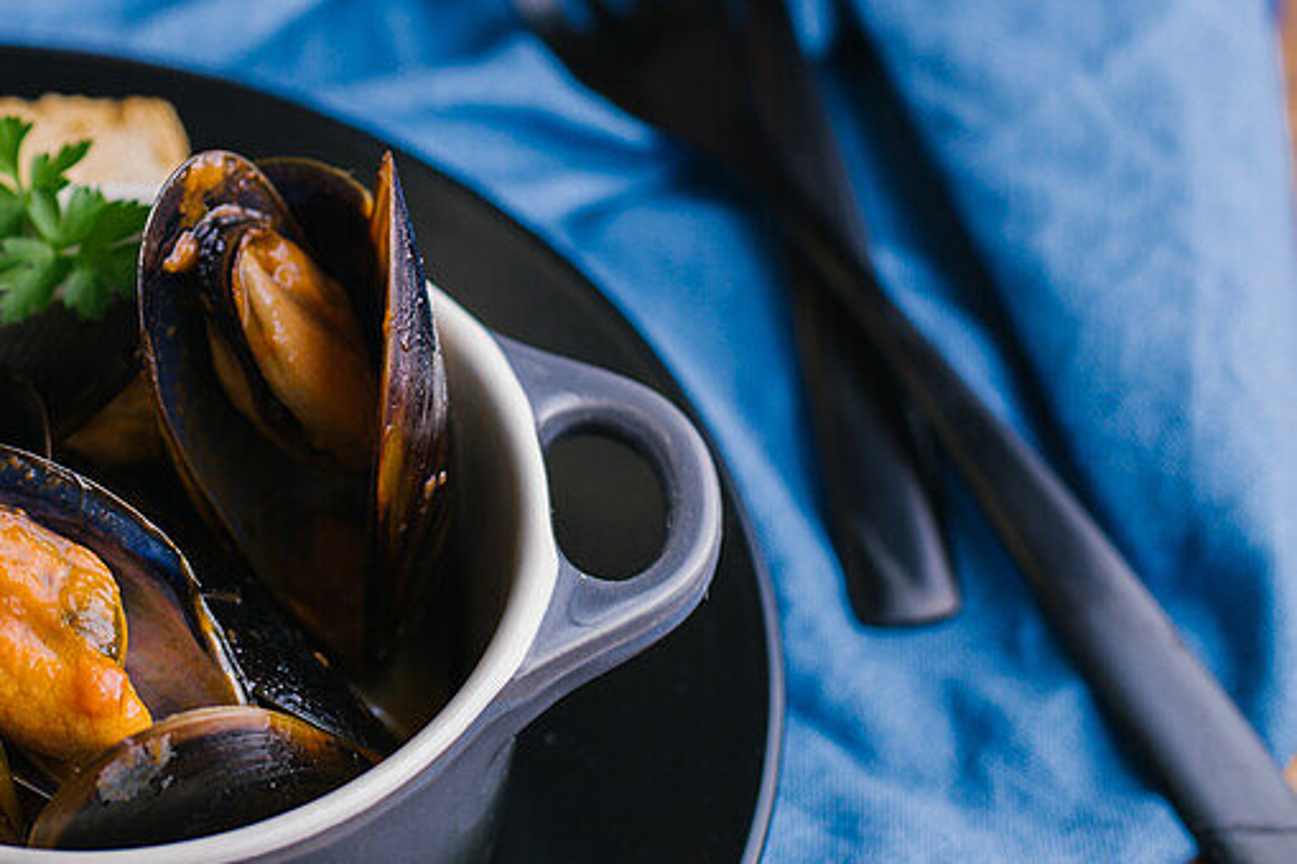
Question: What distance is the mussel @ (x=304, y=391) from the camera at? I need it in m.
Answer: 0.53 metres

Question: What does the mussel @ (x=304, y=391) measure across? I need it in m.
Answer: 0.03 metres

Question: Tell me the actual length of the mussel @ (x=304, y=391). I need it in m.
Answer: 0.06 metres

